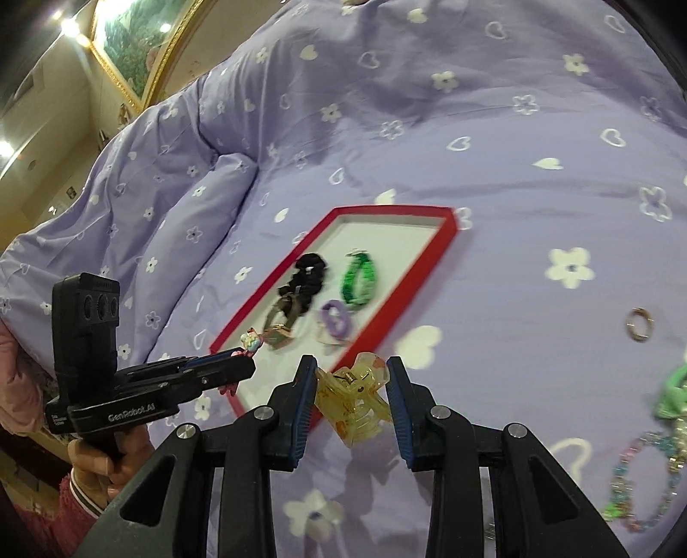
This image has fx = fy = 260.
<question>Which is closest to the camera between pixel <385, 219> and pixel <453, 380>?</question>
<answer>pixel <453, 380></answer>
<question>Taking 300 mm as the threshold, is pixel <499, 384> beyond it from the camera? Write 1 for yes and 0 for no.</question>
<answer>0</answer>
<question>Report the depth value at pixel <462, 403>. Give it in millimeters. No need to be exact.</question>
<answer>approx. 150 mm</answer>
